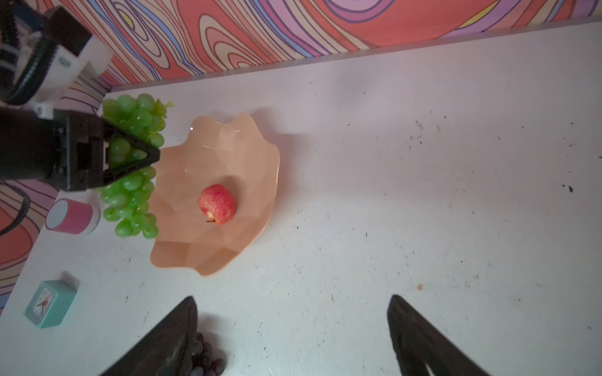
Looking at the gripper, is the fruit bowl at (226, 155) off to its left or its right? left
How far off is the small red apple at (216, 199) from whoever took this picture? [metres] 0.325
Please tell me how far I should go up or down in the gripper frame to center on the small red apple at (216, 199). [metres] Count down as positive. 0.074
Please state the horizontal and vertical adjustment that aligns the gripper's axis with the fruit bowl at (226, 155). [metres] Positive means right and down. [-0.114, 0.042]
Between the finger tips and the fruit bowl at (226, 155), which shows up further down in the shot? the finger tips
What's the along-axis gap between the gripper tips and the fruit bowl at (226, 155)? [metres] 0.317
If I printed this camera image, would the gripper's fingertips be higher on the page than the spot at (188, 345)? yes
